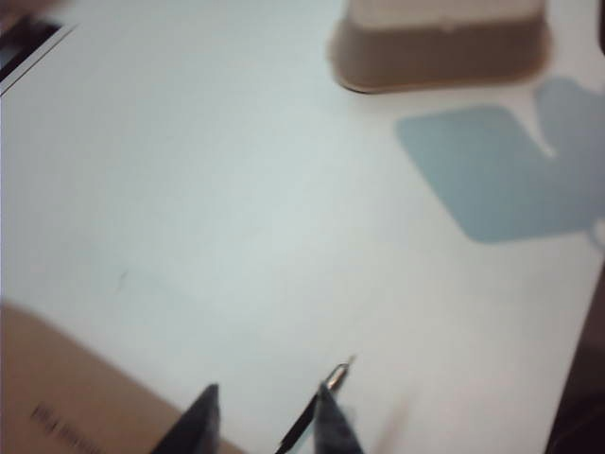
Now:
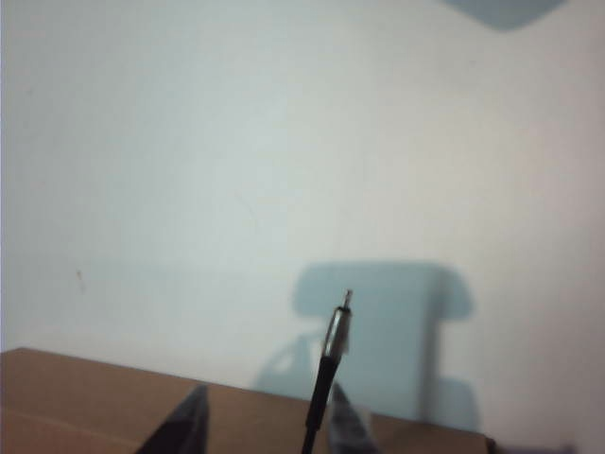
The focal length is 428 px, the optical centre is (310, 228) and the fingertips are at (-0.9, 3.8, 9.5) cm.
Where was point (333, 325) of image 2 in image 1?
[335, 372]
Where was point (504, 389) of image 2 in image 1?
out of view
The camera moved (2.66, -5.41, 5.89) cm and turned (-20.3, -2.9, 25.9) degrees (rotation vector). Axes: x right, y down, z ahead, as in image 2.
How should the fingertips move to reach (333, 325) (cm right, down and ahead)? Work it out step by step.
In image 1: (335, 372)
Lens distortion: small
Without the rotation = (335, 372) rotated by (20.3, 2.9, -25.9) degrees = (380, 192)
Disparity in y = 192 - 325 = -133 px
Pixels from centre = 192 - 228 = -36 px
Depth = (focal length * move down - pixels from centre * move ahead) / disparity = (428 * (-5.41) - (-36) * 5.89) / (-133) = (-2315.48 - (-212.04)) / (-133) = -2103.44 / (-133) = 15.8 cm
Right of the camera = (x - centre x) * depth / focal length = (333 - 310) * 15.8 / 428 = 0.8 cm
Down from the camera = (y - centre y) * depth / focal length = (325 - 228) * 15.8 / 428 = 3.6 cm
From the fingertips = (right, down, depth) - fingertips = (0.8, 3.6, 15.8) - (-0.9, 3.8, 9.5) = (1.7, -0.2, 6.3) cm
Between the fingers? no
